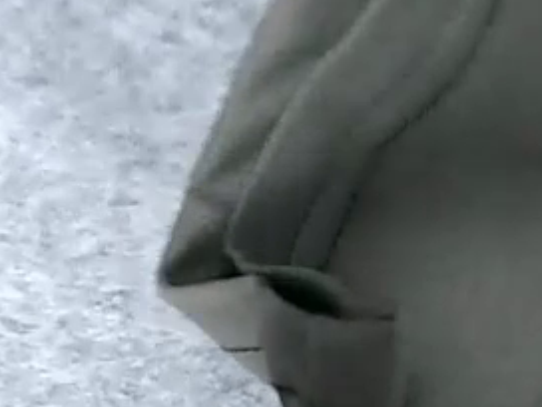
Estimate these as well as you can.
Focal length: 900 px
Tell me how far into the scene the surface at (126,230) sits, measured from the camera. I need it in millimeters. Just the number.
149
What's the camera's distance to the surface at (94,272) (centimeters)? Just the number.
15.2
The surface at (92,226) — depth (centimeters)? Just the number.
14.8
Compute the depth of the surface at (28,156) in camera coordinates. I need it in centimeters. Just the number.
14.2
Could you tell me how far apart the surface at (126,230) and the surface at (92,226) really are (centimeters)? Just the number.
0.5
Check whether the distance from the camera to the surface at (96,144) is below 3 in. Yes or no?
no
